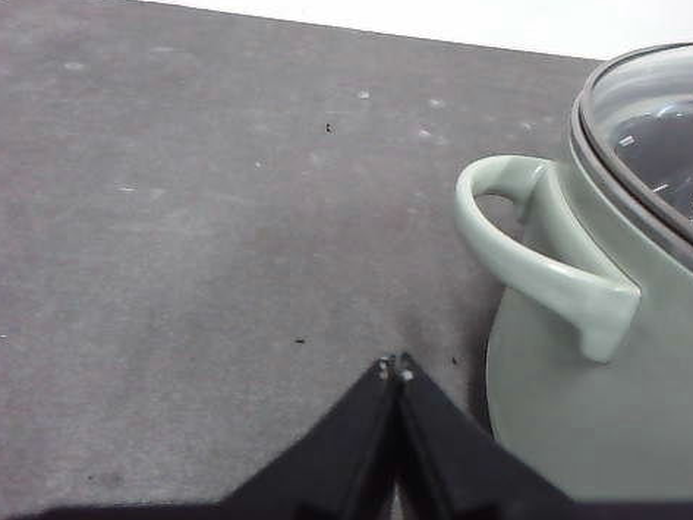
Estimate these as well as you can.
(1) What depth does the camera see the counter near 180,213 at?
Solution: 40.2 cm.
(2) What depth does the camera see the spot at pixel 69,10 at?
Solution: 68.0 cm.
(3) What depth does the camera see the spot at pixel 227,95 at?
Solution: 55.0 cm.
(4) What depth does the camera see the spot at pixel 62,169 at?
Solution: 42.9 cm.
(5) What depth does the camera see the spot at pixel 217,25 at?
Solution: 69.6 cm.
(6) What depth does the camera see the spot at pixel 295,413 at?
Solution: 28.8 cm.
